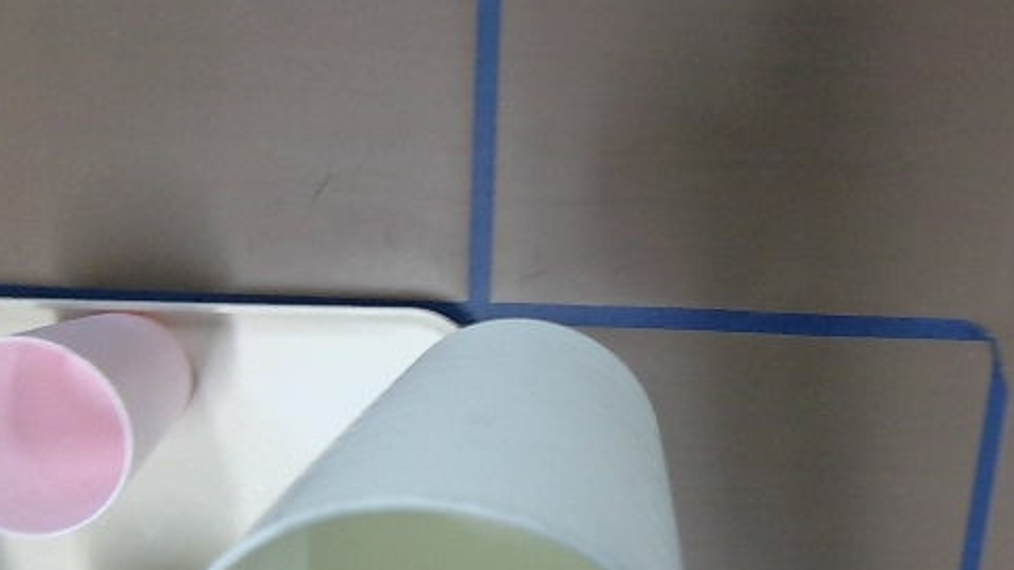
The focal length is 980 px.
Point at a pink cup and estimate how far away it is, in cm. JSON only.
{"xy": [55, 409], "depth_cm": 41.1}
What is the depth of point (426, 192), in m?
0.420
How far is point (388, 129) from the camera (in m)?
0.413
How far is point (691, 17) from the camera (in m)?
0.407
